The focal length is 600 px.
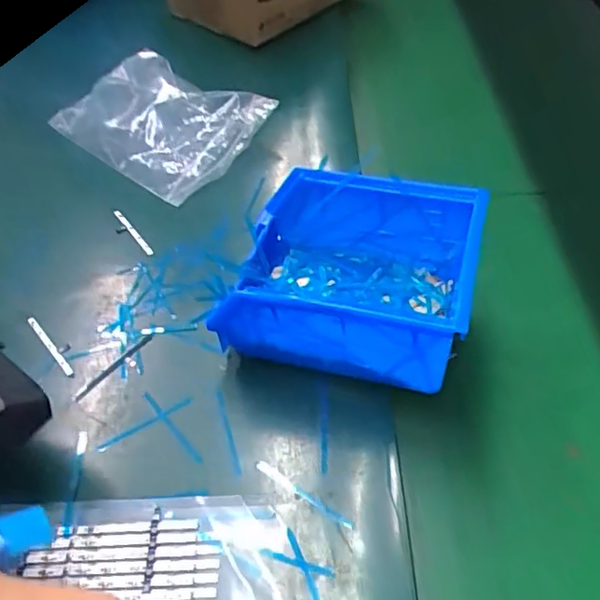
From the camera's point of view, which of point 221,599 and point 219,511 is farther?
point 219,511

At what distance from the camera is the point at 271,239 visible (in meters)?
0.409

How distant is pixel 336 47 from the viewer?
811 millimetres

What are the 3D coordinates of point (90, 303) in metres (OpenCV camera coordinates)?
(-0.143, 0.002, 0.410)

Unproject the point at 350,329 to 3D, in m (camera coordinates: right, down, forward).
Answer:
(0.026, 0.015, 0.310)

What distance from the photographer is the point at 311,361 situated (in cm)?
34.6

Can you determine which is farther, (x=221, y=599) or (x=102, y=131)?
(x=102, y=131)

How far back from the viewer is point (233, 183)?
0.481m

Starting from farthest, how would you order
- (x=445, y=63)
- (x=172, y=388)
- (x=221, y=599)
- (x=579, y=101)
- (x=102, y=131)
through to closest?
1. (x=579, y=101)
2. (x=445, y=63)
3. (x=102, y=131)
4. (x=172, y=388)
5. (x=221, y=599)

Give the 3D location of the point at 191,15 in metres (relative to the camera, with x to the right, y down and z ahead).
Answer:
(-0.126, -0.331, 0.696)

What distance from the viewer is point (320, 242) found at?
399 millimetres

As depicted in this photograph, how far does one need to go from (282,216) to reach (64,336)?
162mm

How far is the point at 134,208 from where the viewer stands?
476 mm

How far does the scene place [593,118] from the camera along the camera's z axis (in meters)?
1.098

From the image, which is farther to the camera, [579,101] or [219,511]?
[579,101]

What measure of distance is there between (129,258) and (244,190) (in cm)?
10.2

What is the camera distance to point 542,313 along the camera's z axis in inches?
14.92

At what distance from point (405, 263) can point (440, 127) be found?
83.6 centimetres

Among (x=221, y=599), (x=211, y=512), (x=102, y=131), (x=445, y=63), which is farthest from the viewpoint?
(x=445, y=63)

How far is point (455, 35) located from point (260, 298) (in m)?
0.722

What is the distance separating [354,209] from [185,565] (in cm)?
22.2

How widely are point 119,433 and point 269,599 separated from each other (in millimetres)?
124

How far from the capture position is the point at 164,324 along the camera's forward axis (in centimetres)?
39.0
